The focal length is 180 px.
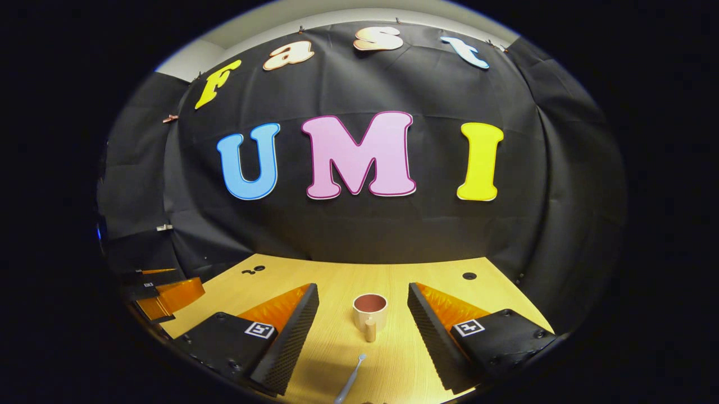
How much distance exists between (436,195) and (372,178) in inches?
8.64

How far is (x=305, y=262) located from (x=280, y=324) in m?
0.70

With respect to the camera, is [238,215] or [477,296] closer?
[477,296]

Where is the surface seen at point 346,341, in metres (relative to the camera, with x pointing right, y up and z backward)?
(-0.031, -0.340, -0.293)

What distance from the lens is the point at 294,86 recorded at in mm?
480

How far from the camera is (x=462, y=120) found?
0.48m

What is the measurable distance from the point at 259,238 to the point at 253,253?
13.5 centimetres

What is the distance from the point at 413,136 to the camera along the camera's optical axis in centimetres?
51.2

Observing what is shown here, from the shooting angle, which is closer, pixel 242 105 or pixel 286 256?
pixel 242 105

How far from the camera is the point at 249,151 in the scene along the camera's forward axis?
548 mm

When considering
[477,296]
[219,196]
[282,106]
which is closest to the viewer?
[477,296]

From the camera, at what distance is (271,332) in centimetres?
6.0

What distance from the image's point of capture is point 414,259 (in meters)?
0.63

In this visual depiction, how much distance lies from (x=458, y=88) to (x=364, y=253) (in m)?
0.79

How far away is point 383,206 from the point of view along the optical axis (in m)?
0.58

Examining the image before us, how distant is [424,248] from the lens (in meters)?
0.61

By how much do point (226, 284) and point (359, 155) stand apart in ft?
2.41

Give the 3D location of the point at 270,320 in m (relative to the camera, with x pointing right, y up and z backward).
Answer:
(-0.055, -0.079, -0.079)

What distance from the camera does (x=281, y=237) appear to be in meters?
0.69

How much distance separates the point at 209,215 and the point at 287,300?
841 mm

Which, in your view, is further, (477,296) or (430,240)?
(430,240)

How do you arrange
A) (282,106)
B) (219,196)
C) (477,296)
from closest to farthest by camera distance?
(477,296) < (282,106) < (219,196)

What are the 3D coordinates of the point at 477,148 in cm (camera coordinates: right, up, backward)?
(40.2, 22.7, -49.3)
